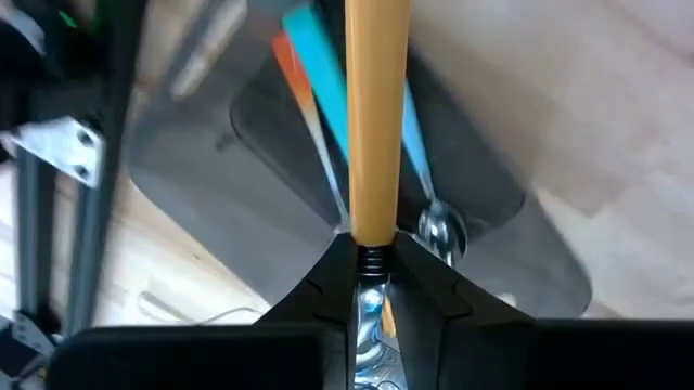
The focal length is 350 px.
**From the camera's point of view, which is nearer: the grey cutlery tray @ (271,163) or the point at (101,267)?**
That would be the grey cutlery tray @ (271,163).

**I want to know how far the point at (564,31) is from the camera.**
Approximately 173 mm.

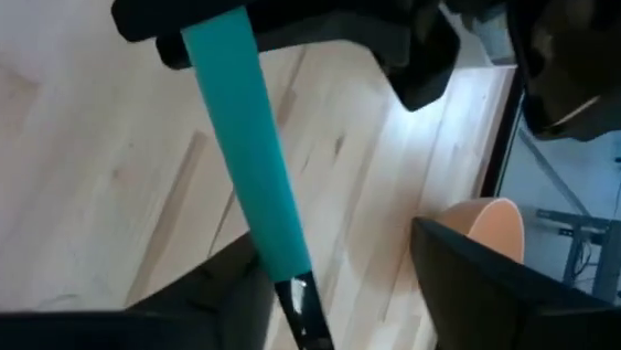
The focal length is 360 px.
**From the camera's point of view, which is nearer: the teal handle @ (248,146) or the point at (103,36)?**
That would be the teal handle @ (248,146).

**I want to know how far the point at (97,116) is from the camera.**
Approximately 217 mm.

